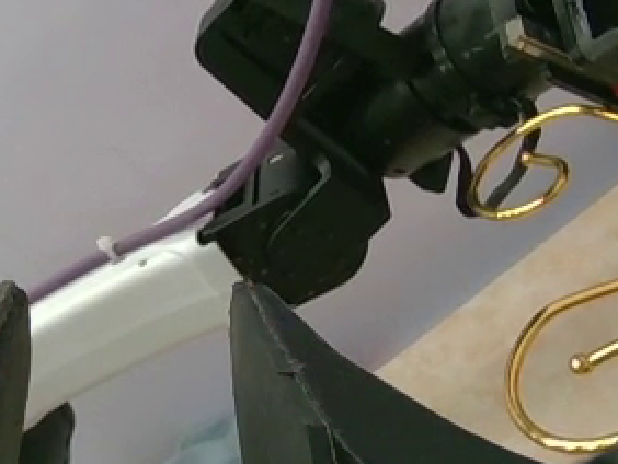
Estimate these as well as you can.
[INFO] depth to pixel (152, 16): 31 inches
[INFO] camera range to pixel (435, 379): 33 inches
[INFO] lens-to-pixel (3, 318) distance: 5 inches
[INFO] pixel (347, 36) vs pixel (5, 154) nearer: Pixel (347, 36)
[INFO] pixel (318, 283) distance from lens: 16 inches
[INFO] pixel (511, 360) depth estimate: 30 inches
